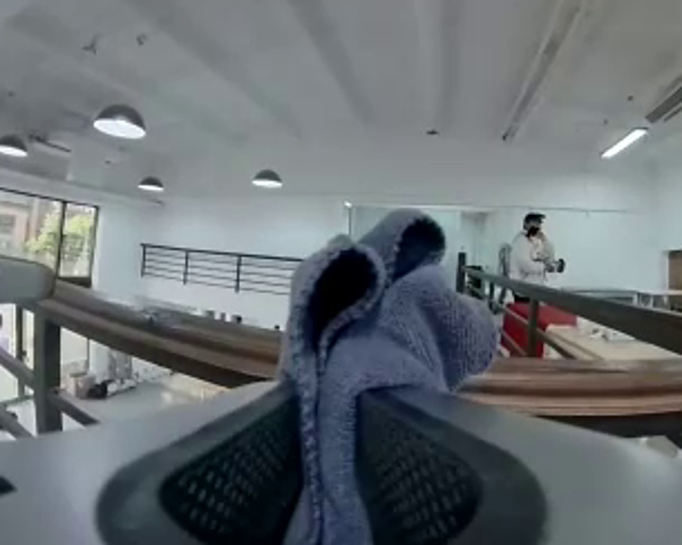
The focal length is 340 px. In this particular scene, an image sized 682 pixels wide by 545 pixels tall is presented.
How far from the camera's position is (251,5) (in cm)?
278.4

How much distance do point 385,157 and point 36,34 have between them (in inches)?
237.23

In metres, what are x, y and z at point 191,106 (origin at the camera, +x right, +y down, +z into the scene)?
(-2.651, -2.871, 5.121)

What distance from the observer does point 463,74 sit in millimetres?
3877

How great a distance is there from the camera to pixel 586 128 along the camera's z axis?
4526 mm

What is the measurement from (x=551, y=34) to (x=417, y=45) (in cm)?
152.9

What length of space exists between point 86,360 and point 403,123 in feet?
28.70

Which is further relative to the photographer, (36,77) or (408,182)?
(408,182)

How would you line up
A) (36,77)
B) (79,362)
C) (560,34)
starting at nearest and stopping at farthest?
(560,34) < (36,77) < (79,362)

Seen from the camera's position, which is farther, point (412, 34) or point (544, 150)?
point (544, 150)

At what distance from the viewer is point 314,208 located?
272.90 inches

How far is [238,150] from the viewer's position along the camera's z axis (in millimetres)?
6989

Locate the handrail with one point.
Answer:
[658,380]

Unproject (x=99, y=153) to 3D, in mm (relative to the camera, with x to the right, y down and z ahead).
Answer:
(-4404, -2038, 5025)

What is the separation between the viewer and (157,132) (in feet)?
19.28

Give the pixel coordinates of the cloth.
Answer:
(376, 313)

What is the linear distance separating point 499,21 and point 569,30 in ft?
2.35

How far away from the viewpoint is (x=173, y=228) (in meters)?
7.74

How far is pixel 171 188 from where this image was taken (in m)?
7.32
